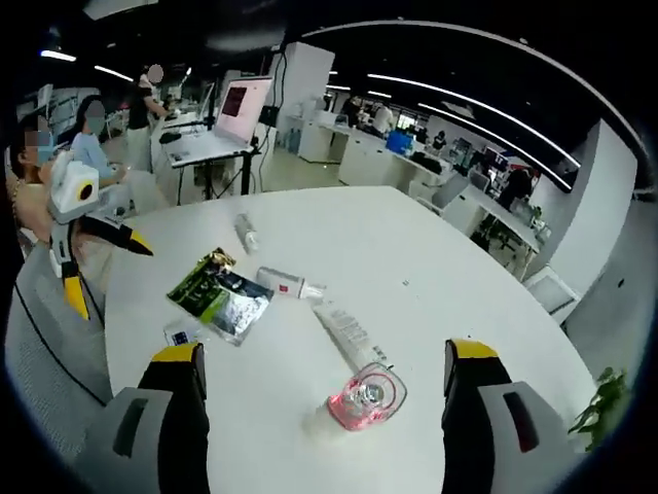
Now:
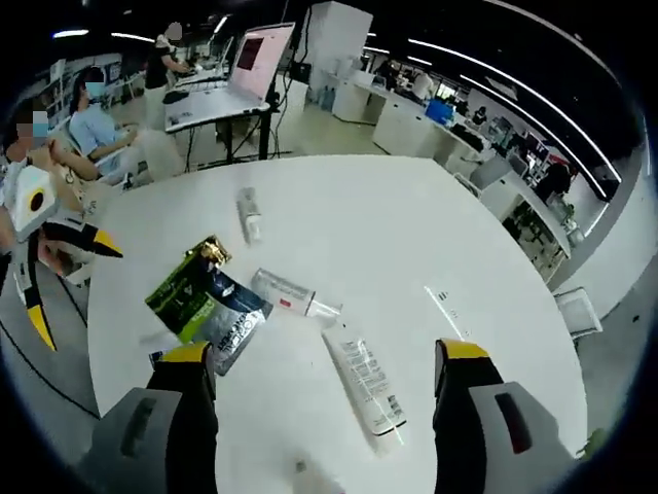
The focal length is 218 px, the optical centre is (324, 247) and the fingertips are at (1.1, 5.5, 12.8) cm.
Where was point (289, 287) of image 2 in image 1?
[285, 277]
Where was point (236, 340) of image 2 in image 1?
[248, 317]
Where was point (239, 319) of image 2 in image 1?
[248, 302]
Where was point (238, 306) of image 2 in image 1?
[246, 294]
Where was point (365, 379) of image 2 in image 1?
[351, 335]
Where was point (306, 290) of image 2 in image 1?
[298, 278]
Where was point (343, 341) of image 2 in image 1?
[331, 312]
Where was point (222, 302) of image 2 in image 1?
[234, 291]
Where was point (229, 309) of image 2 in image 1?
[240, 296]
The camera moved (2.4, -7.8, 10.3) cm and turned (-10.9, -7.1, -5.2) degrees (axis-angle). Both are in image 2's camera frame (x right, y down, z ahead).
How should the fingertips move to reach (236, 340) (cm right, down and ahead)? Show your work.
In image 1: (248, 317)
Lens distortion: too large to triangulate
Depth ≈ 23.8 cm
Right of the camera ≈ -10.9 cm
Down from the camera ≈ 11.5 cm
From the fingertips = (right, down, depth) - fingertips = (-10.9, 11.5, 23.8) - (1.1, 5.5, 12.8) = (-12.0, 6.0, 11.0) cm
Between the fingers? no
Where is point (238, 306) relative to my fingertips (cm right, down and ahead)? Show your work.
In image 1: (246, 294)
Lens distortion: small
Corrected for the turn = (246, 294) rotated by (10.9, 7.1, 5.2) degrees = (275, 245)
Disparity in y = 245 - 306 = -61 px
Pixels from centre = 245 - 247 = -2 px
Depth = (focal length * move down - pixels from centre * move ahead) / disparity = (218 * (-7.8) - (-2) * 10.3) / (-61) = (-1700.4 - (-20.6)) / (-61) = -1679.8 / (-61) = 27.5 cm
Right of the camera ≈ -11.9 cm
Down from the camera ≈ 8.0 cm
From the fingertips = (right, down, depth) - fingertips = (-11.9, 8.0, 27.5) - (1.1, 5.5, 12.8) = (-13.0, 2.5, 14.7) cm
Between the fingers? no
